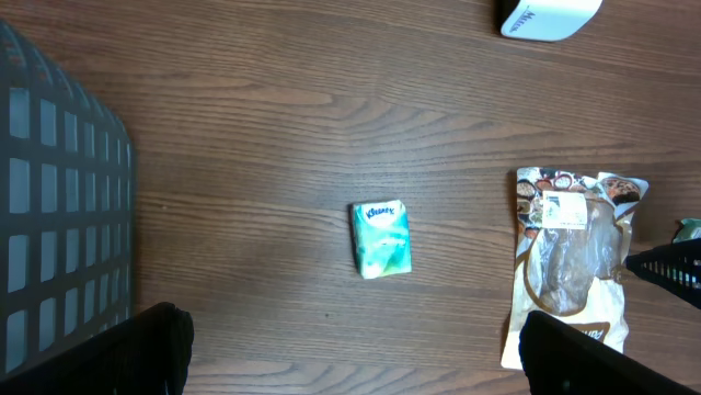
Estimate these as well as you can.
Input: Dragging the mouse pointer from the white barcode label @ (563, 203) to the teal packet @ (380, 218) in this image, which way would it move, right or left? Return JSON.
Output: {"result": "left"}
Input: Which would be the incorrect pick if the instruction was 'take the one on the right in this view', the teal packet @ (380, 218) or the white barcode label @ (563, 203)? Return JSON.
Output: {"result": "the teal packet"}
